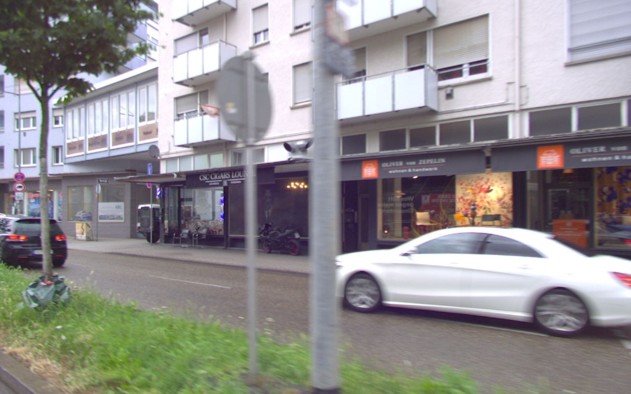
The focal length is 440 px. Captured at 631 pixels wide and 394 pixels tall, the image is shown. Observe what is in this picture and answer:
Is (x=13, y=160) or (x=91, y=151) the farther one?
(x=13, y=160)

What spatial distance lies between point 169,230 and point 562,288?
62.3 ft

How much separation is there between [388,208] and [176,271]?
843 cm

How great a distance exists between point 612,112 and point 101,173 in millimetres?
27140

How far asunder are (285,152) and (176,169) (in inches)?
265

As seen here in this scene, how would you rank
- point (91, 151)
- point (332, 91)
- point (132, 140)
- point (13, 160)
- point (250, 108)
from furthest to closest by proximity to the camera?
point (13, 160), point (91, 151), point (132, 140), point (250, 108), point (332, 91)

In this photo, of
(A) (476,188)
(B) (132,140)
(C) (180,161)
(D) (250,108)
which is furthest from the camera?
(B) (132,140)

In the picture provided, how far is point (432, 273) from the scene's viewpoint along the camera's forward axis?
649 cm

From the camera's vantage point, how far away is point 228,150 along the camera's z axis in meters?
19.0

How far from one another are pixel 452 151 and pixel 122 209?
22.9 meters

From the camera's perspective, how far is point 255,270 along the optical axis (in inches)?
522

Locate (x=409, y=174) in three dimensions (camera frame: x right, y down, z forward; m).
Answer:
(2.48, -0.58, 11.84)

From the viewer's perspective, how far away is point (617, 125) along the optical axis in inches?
443

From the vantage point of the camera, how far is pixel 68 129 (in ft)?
95.8

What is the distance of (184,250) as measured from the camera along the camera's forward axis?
19.6 m

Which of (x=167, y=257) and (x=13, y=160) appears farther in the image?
(x=13, y=160)

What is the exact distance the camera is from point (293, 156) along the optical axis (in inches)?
672

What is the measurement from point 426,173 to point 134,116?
18.6m

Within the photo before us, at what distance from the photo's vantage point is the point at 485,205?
14711 millimetres

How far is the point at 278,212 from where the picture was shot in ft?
56.9

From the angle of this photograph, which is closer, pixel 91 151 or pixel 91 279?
pixel 91 279

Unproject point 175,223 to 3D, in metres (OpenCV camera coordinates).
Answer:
(-7.07, 1.28, 21.88)

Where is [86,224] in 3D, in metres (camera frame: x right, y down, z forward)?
(-15.22, 1.79, 28.44)
